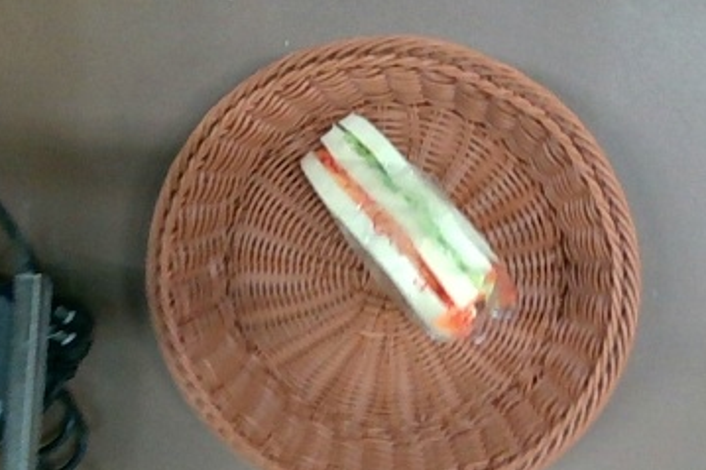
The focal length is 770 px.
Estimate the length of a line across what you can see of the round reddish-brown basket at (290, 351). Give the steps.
Physical span ≈ 29.0 cm
Edge pixels: (148, 274), (638, 274)
Span in the image = 638 - 148 = 490 px
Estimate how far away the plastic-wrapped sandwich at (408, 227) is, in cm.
41.6
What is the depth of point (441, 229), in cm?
39.3
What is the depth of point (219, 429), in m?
0.487
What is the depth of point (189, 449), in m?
0.558
